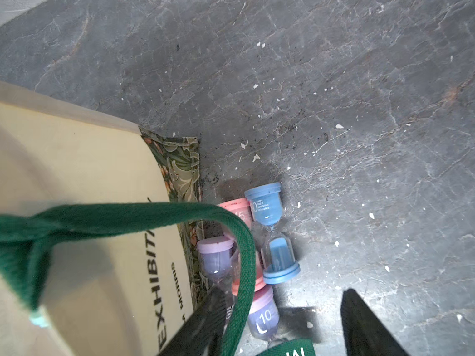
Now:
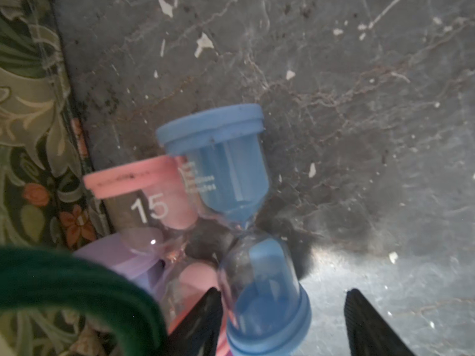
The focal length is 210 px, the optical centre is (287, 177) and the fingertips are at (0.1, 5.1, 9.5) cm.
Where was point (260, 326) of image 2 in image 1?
[278, 266]
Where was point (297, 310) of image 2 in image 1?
[293, 263]
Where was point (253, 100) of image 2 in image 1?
[274, 177]
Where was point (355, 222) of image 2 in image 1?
[318, 228]
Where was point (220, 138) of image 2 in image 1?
[265, 193]
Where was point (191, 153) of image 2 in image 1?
[254, 196]
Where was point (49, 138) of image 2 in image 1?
[186, 194]
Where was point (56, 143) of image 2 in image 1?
[188, 196]
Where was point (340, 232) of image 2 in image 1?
[312, 233]
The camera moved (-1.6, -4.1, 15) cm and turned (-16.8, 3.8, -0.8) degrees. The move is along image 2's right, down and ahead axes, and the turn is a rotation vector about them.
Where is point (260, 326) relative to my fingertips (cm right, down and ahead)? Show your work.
Same point in image 1: (278, 266)
Lens distortion: small
With the camera's turn undone = (278, 266) rotated by (16.8, -3.8, 0.8) degrees = (264, 200)
Shift in y = 200 - 326 = -126 px
Pixels from centre = 200 - 177 = 23 px
Depth = (focal length × move down - pixels from centre × move ahead) / shift = (210 × (-4.1) - 23 × 15) / (-126) = (-861 - 345) / (-126) = -1206 / (-126) = 9.6 cm
Right of the camera ≈ -1.2 cm
Down from the camera ≈ 6.3 cm
From the fingertips = (right, down, depth) - fingertips = (-1.2, 6.3, 9.6) - (0.1, 5.1, 9.5) = (-1.3, 1.2, 0.1) cm
Between the fingers? maybe
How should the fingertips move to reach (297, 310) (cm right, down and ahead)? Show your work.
Same point in image 1: (293, 263)
Lens distortion: small
With the camera's turn undone = (293, 263) rotated by (16.8, -3.8, 0.8) degrees = (278, 197)
Shift in y = 197 - 310 = -113 px
Pixels from centre = 197 - 177 = 20 px
Depth = (focal length × move down - pixels from centre × move ahead) / shift = (210 × (-4.1) - 20 × 15) / (-113) = (-861 - 300) / (-113) = -1161 / (-113) = 10.3 cm
Right of the camera ≈ 0.5 cm
Down from the camera ≈ 6.1 cm
From the fingertips = (right, down, depth) - fingertips = (0.5, 6.1, 10.3) - (0.1, 5.1, 9.5) = (0.4, 1.0, 0.8) cm
Between the fingers? maybe
